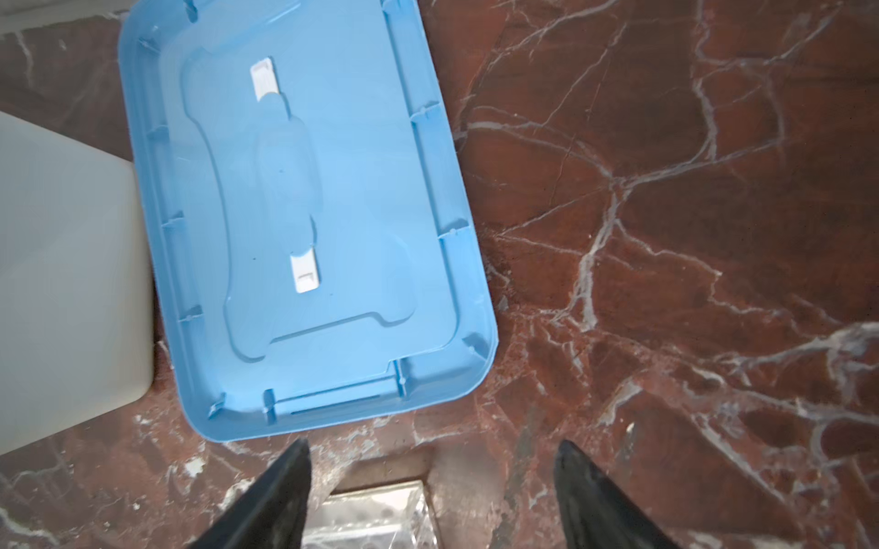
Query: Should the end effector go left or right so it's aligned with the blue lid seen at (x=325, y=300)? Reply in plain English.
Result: Left.
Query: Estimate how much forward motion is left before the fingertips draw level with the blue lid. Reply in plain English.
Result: 12.8 cm ahead.
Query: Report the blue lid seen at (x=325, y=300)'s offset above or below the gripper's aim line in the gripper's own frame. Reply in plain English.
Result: It's 2.5 cm down.
